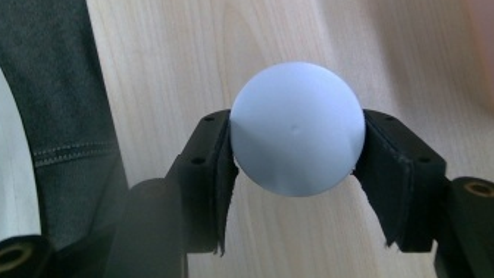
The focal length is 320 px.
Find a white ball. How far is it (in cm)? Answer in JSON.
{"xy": [296, 112], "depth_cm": 8.9}
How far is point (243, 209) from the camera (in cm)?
15.2
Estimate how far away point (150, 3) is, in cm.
15.7
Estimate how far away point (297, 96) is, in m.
0.09
